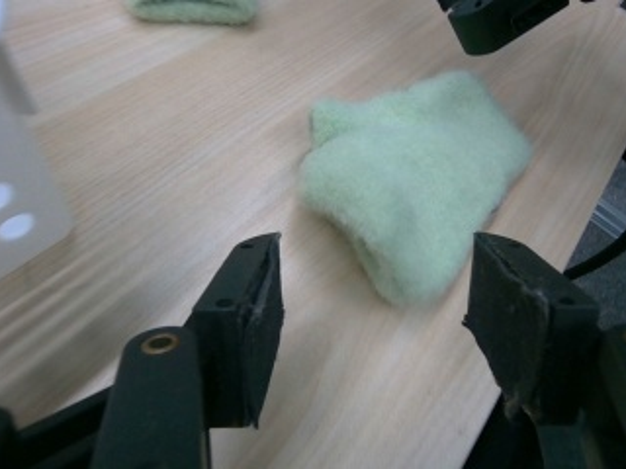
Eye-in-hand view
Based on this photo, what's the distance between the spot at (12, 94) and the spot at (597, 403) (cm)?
Approximately 12.3 cm
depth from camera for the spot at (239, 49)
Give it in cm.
Approximately 20.3 cm
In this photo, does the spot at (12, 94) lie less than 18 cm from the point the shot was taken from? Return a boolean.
True
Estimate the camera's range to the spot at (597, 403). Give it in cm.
Approximately 6.4 cm
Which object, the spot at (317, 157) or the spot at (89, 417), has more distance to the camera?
The spot at (317, 157)
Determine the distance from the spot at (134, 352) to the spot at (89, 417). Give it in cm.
Approximately 1.2 cm
